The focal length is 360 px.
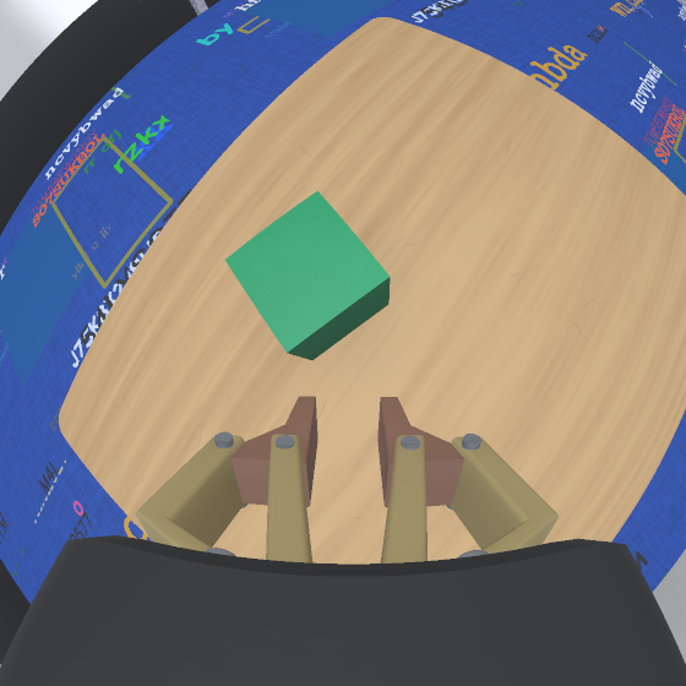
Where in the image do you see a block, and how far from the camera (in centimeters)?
[310,278], 12.2 centimeters

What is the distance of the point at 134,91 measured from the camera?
207 millimetres

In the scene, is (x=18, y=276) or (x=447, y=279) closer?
(x=447, y=279)

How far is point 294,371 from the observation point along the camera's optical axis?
164 mm

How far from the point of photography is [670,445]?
0.135 m

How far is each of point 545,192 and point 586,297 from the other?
6.0 cm

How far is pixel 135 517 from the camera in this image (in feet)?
0.544

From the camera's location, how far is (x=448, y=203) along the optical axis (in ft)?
0.537

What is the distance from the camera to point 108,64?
148.1 centimetres

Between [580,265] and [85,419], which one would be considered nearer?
[580,265]

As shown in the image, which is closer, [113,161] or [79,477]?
[79,477]

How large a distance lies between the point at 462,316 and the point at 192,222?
5.98 inches

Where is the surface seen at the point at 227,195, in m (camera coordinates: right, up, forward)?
(-0.065, 0.082, 0.179)

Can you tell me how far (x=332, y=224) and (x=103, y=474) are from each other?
193 millimetres

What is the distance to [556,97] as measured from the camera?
6.43 inches

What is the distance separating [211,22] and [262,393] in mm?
321

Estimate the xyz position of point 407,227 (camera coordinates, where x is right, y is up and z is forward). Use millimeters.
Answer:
(31, 56, 165)

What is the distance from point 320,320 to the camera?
0.120m
